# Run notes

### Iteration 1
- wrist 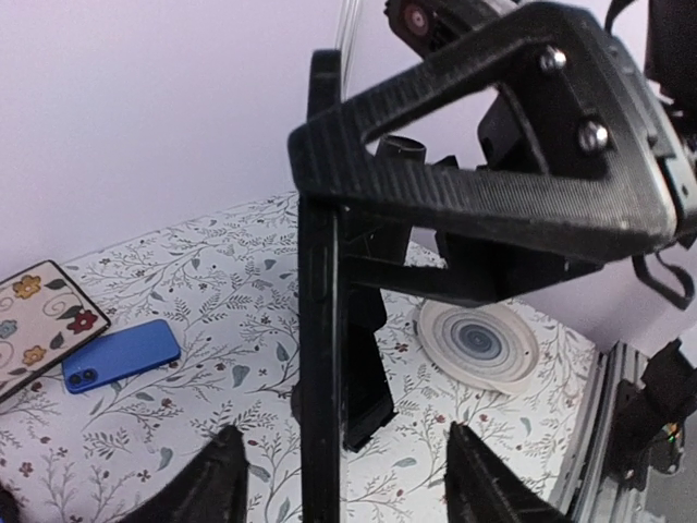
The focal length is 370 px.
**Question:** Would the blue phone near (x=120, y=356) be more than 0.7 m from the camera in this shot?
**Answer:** no

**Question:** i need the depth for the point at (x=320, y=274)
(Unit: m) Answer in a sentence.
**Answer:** The camera's distance to the point at (x=320, y=274) comes out to 0.072 m.

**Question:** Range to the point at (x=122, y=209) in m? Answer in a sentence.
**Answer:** Seen from the camera, the point at (x=122, y=209) lies at a depth of 0.541 m.

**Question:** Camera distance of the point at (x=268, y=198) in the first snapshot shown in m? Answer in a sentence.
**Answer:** The depth of the point at (x=268, y=198) in the first snapshot shown is 0.791 m.

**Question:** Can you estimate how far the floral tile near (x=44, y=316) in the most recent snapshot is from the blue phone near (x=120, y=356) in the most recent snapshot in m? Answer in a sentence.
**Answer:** The blue phone near (x=120, y=356) in the most recent snapshot and the floral tile near (x=44, y=316) in the most recent snapshot sit about 0.143 m from each other.


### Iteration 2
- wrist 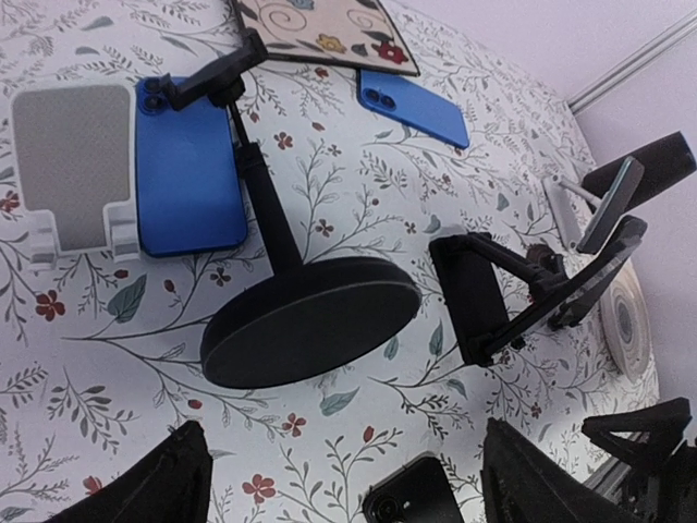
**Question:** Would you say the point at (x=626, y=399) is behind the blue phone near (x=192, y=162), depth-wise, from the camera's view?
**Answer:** yes

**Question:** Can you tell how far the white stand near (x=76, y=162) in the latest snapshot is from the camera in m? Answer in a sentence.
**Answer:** The camera sees the white stand near (x=76, y=162) in the latest snapshot at a depth of 0.144 m.

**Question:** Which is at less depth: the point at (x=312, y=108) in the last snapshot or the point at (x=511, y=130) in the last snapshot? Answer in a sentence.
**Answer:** Checking the point at (x=312, y=108) in the last snapshot against the point at (x=511, y=130) in the last snapshot, the one with less depth is the point at (x=312, y=108) in the last snapshot.


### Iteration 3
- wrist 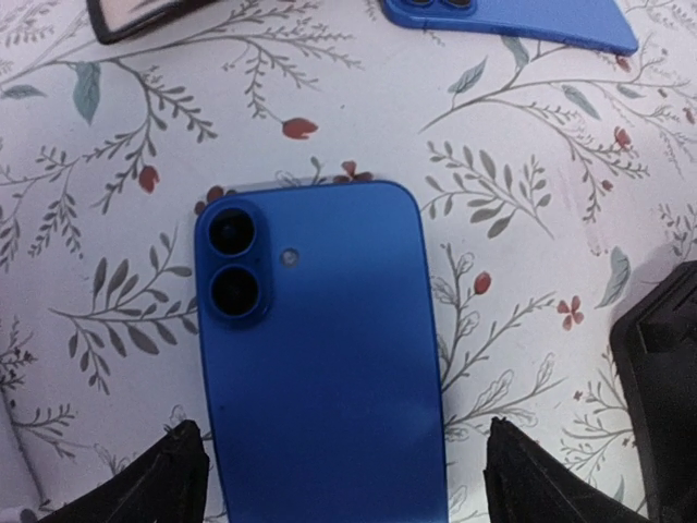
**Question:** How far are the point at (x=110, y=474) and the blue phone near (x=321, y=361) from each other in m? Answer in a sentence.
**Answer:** The segment joining the point at (x=110, y=474) and the blue phone near (x=321, y=361) has a length of 0.092 m.

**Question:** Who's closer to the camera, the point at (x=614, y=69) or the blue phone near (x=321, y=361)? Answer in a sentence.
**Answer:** Of the point at (x=614, y=69) and the blue phone near (x=321, y=361), nearest the camera position is the blue phone near (x=321, y=361).

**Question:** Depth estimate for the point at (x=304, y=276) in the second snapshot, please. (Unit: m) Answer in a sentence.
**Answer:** The point at (x=304, y=276) in the second snapshot is at a depth of 0.137 m.

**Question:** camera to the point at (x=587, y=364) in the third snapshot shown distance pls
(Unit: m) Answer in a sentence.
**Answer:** The distance from the camera to the point at (x=587, y=364) in the third snapshot shown is 0.115 m.

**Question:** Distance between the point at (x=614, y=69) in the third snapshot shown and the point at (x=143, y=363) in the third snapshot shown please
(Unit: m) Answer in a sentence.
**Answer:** The point at (x=614, y=69) in the third snapshot shown and the point at (x=143, y=363) in the third snapshot shown sit about 0.246 m from each other.

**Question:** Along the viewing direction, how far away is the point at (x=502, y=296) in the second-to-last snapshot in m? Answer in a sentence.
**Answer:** Along the camera's viewing axis, the point at (x=502, y=296) in the second-to-last snapshot is 0.347 m out.

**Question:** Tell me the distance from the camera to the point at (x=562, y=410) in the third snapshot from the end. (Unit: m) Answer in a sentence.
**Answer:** The point at (x=562, y=410) in the third snapshot from the end has a depth from the camera of 0.406 m.

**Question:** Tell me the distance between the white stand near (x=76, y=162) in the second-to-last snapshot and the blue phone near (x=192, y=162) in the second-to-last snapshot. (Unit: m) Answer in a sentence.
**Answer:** The estimated distance from the blue phone near (x=192, y=162) in the second-to-last snapshot to the white stand near (x=76, y=162) in the second-to-last snapshot is 0.095 m.

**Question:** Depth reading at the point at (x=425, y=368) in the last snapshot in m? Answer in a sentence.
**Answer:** Relative to the camera, the point at (x=425, y=368) in the last snapshot sits at a depth of 0.109 m.

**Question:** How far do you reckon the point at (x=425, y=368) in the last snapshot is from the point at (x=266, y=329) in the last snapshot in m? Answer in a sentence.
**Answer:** The real-world distance between the point at (x=425, y=368) in the last snapshot and the point at (x=266, y=329) in the last snapshot is approximately 0.050 m.

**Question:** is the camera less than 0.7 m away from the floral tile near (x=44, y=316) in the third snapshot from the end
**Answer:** yes

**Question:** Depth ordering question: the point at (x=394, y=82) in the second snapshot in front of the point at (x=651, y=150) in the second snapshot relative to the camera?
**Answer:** yes

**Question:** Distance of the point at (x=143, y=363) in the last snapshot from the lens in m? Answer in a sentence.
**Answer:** The depth of the point at (x=143, y=363) in the last snapshot is 0.108 m.

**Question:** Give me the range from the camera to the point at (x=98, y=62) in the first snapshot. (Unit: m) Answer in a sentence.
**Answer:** Relative to the camera, the point at (x=98, y=62) in the first snapshot sits at a depth of 0.399 m.

